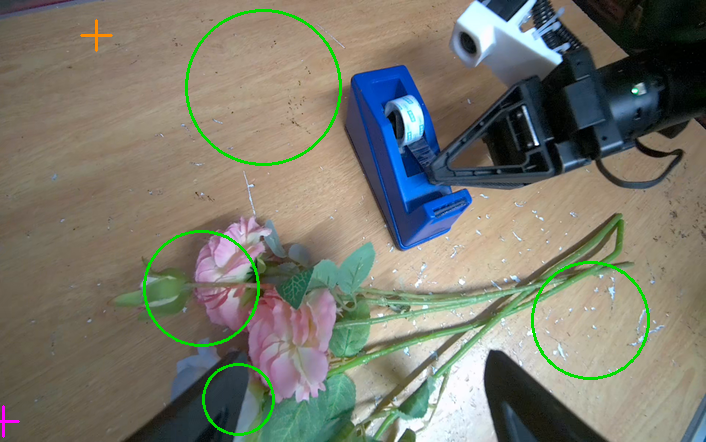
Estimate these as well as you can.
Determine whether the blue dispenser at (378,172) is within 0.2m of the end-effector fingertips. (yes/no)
Yes.
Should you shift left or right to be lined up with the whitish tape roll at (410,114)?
Right.
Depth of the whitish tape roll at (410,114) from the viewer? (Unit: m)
About 0.207m.
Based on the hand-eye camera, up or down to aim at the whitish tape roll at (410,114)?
Up.
